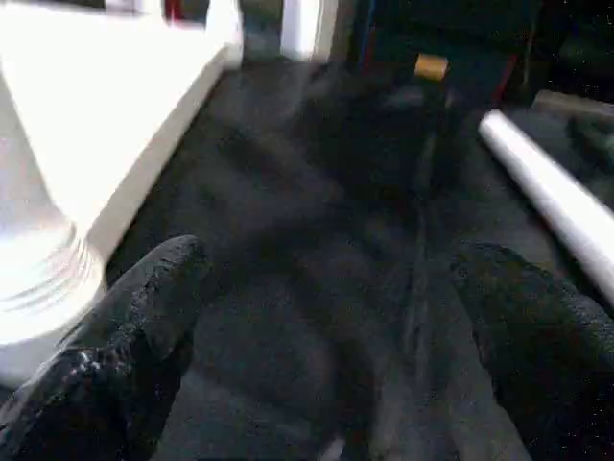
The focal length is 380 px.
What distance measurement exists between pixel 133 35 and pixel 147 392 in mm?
525

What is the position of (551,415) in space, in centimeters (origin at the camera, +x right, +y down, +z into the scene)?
(4.2, 3.2, 6.5)

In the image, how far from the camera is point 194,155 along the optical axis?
313 mm

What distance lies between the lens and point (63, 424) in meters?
0.052

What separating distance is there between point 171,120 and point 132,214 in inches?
3.94

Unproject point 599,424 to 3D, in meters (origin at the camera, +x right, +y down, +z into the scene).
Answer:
(0.045, 0.030, 0.059)

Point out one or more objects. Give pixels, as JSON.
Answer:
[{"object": "loose leg", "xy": [547, 182]}]

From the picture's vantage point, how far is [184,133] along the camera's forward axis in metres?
0.337

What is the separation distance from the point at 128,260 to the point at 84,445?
17.4 centimetres

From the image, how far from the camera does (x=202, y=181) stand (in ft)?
0.941

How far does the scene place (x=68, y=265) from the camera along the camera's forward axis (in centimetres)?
14.6

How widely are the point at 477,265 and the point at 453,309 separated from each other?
14.1 cm

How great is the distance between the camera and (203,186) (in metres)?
0.281

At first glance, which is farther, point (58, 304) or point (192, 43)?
point (192, 43)

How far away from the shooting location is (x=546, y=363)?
6.6 centimetres

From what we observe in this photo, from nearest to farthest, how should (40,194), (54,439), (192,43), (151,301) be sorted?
(54,439), (151,301), (40,194), (192,43)

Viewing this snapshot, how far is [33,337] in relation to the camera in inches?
5.54

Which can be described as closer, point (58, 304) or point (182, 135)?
point (58, 304)
